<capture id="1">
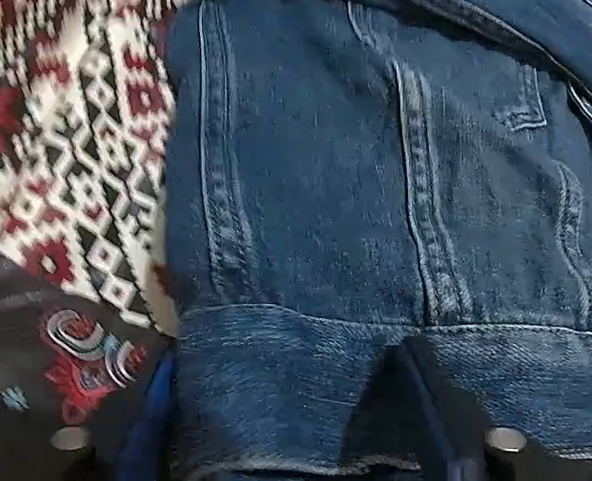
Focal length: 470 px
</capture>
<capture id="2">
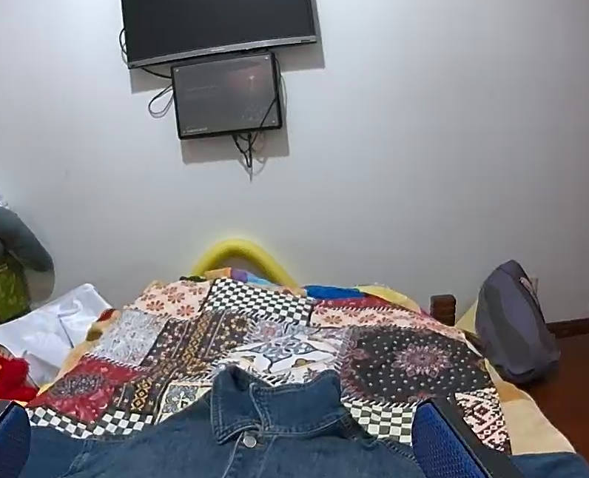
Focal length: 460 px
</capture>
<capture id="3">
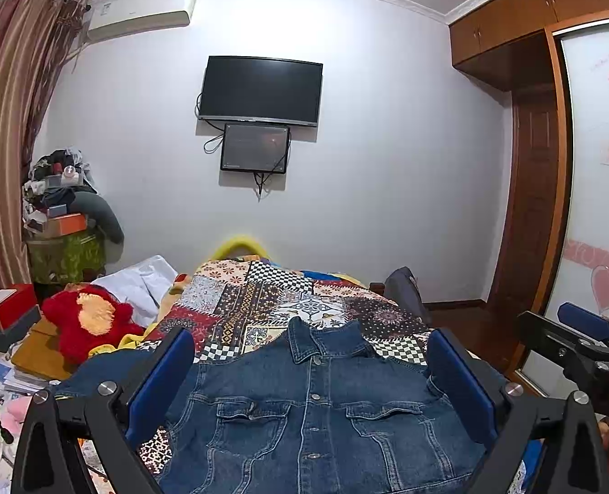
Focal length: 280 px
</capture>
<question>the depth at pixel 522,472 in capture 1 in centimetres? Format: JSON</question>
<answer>{"estimate_cm": 6.5}</answer>
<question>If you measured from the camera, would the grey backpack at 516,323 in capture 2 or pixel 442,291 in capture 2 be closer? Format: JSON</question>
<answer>{"estimate": "grey backpack at 516,323 in capture 2"}</answer>
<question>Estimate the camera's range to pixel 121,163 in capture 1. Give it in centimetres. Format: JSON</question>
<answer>{"estimate_cm": 16.1}</answer>
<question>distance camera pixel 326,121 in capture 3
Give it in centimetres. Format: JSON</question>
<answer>{"estimate_cm": 167.7}</answer>
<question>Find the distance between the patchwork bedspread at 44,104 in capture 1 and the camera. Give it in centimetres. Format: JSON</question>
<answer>{"estimate_cm": 15.5}</answer>
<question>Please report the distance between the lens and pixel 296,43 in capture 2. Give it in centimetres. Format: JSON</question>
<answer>{"estimate_cm": 159.6}</answer>
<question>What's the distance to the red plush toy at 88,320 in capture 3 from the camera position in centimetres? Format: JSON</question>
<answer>{"estimate_cm": 54.7}</answer>
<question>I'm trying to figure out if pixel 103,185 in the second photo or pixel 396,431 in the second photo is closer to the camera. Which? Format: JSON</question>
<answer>{"estimate": "pixel 396,431 in the second photo"}</answer>
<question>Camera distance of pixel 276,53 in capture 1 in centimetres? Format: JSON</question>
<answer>{"estimate_cm": 18.0}</answer>
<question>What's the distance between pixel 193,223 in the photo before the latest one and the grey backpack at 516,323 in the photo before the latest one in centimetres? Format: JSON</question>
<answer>{"estimate_cm": 135.1}</answer>
